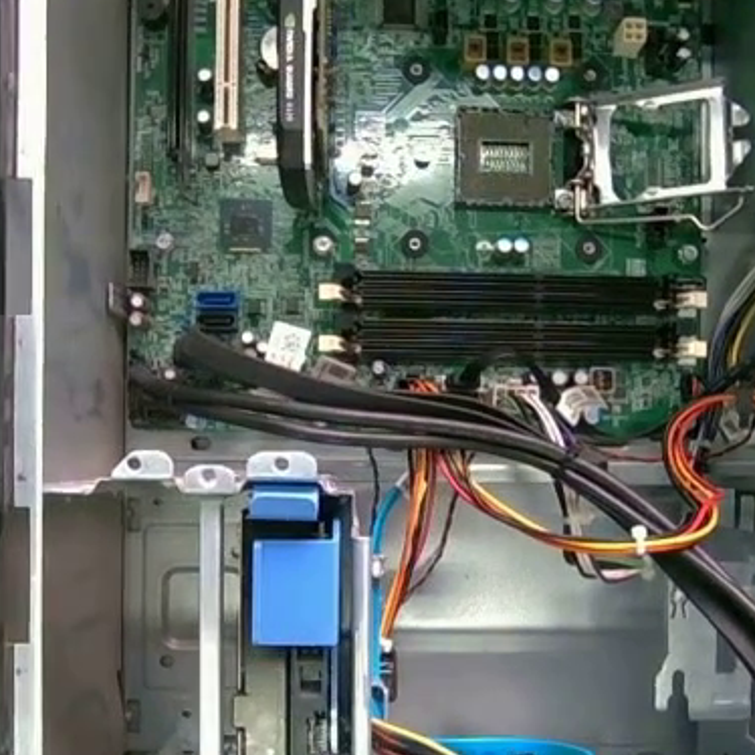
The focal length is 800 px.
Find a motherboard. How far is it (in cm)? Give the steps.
Pixel: (366, 152)
Edge pixels: (129, 197), (699, 206)
Size in the image = √((699 − 129)² + (206 − 197)²) = 570 px
True size ≈ 24.1 cm
Depth = focal length × true size ÷ size in the image = 800 × 24.1 ÷ 570 = 33.8 cm
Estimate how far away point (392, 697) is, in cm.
34.1
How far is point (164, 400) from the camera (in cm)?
29.3
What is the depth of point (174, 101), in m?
0.329
